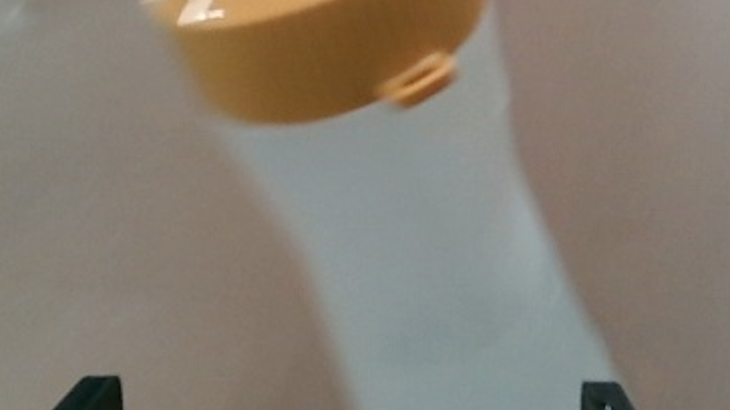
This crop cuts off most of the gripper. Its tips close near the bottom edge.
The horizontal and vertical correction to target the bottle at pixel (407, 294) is 1.0 cm to the right and 1.8 cm up.
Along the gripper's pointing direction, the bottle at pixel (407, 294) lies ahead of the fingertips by 1.2 cm.
